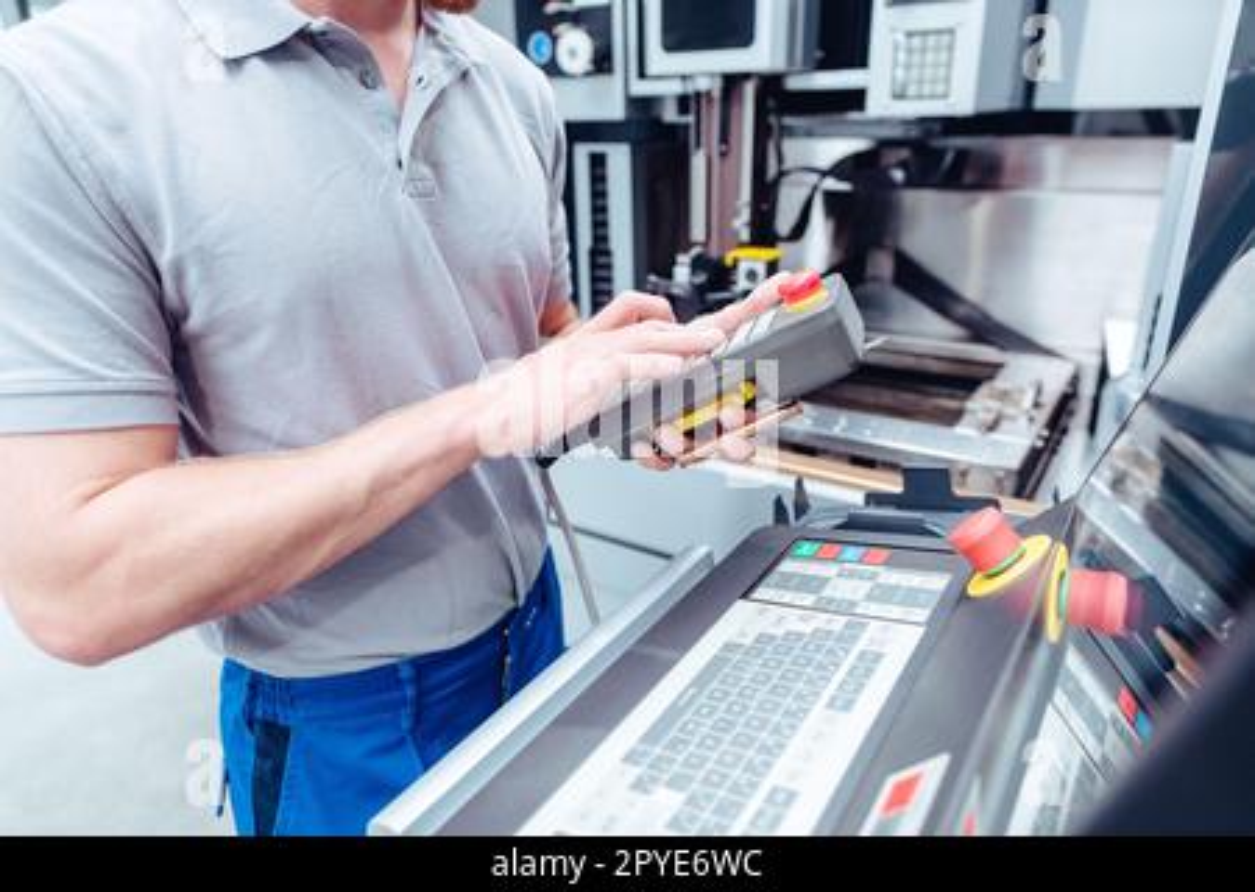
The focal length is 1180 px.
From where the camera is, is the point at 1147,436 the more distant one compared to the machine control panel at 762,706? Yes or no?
yes
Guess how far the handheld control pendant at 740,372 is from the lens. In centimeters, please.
roughly 87.8 centimeters
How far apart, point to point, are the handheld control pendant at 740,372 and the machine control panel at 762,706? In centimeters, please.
roughly 28.5 centimeters
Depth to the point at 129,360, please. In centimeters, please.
roughly 77.5 centimeters
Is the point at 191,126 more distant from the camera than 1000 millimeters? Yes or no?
no
